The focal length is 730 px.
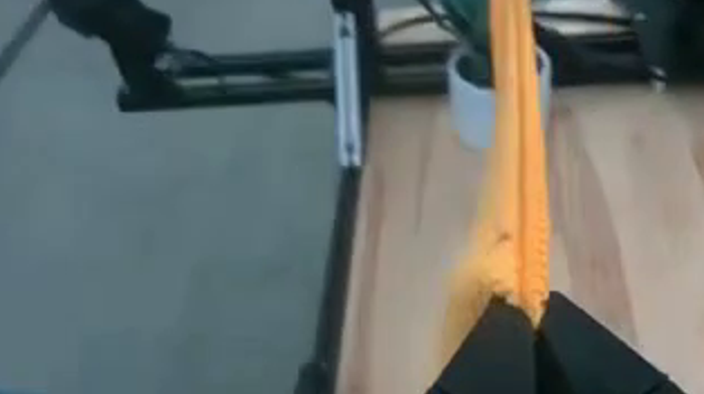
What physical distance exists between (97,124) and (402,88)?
5.281 ft

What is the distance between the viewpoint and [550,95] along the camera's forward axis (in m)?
0.764

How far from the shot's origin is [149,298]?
1702 mm

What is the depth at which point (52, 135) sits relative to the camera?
7.237 ft

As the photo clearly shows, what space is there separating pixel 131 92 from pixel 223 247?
970 mm

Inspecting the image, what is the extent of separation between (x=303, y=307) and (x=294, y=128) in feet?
2.053

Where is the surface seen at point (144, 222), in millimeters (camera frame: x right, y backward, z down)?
(-505, -1879, 64)

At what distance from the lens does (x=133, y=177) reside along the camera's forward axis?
2.014 meters

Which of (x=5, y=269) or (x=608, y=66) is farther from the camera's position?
(x=5, y=269)

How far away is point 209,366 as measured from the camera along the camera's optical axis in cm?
154.3

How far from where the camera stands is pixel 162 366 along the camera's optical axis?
5.138ft

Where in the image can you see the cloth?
(507, 126)

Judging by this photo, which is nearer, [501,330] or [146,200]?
[501,330]

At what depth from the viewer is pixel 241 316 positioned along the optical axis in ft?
5.303

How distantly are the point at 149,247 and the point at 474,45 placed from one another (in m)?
1.313

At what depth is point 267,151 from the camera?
1.997 meters

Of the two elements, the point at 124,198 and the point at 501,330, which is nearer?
the point at 501,330

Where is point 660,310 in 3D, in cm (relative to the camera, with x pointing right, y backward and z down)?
(24.6, -55.5, 9.1)
